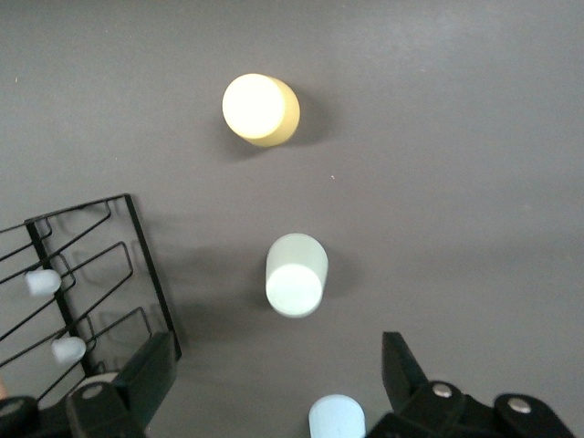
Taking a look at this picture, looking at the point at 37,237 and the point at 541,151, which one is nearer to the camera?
the point at 541,151

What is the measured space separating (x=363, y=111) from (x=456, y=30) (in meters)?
0.126

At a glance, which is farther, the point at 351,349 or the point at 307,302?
the point at 351,349

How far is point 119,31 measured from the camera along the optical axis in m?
0.380

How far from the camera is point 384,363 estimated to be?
0.144m

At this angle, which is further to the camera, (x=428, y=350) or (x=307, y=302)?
(x=428, y=350)

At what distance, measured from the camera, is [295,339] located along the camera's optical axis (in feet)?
1.503

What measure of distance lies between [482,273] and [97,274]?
1.578 feet

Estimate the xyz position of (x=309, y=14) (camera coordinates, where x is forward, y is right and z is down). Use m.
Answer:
(0.371, 0.016, -0.218)

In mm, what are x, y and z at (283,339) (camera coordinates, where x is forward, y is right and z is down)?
(459, -14, 155)

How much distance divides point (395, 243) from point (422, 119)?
0.146m

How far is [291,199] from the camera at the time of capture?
417 mm

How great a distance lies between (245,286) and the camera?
443 millimetres

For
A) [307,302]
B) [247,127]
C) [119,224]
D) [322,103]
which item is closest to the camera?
[247,127]

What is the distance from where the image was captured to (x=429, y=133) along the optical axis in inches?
15.57

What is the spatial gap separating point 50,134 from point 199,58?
0.646ft

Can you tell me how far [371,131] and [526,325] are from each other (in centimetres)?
31.6

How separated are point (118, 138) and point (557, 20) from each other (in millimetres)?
493

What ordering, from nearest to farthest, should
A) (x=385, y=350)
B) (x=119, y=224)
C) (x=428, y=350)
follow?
(x=385, y=350), (x=119, y=224), (x=428, y=350)

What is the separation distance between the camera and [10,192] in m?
0.423

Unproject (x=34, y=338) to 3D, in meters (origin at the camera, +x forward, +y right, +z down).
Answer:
(0.467, -0.348, 0.159)

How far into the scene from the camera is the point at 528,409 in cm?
9.2

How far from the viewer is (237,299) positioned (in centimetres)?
44.8
